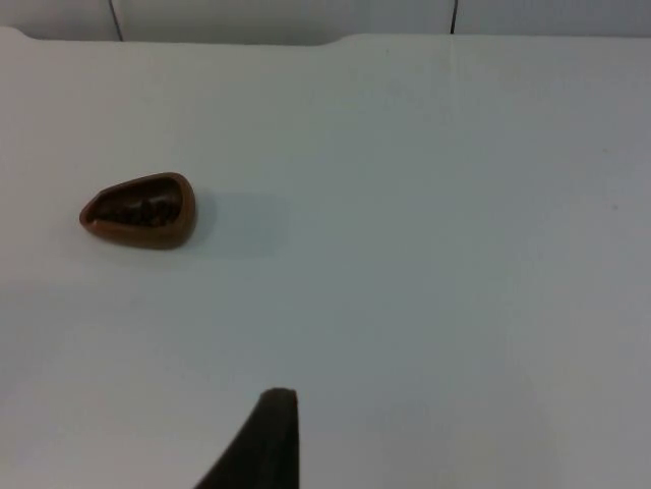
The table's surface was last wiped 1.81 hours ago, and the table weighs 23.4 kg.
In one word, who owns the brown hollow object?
Unknown

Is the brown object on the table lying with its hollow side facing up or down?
Its hollow side is facing up.

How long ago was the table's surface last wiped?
1.81 hours ago

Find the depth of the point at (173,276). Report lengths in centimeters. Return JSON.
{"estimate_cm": 49.6}

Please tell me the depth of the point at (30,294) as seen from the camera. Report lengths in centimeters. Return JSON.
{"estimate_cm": 48.8}

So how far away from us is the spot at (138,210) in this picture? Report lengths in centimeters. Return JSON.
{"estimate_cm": 51.5}

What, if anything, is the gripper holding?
The gripper isn't holding anything.

